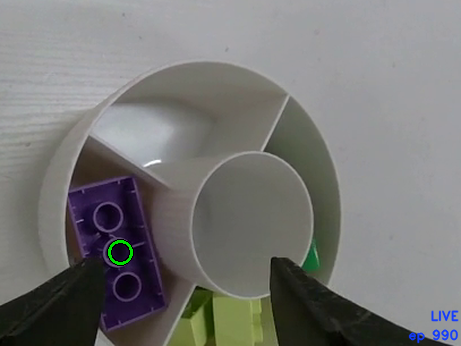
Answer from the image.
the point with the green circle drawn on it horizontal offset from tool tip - Left by 30 mm.
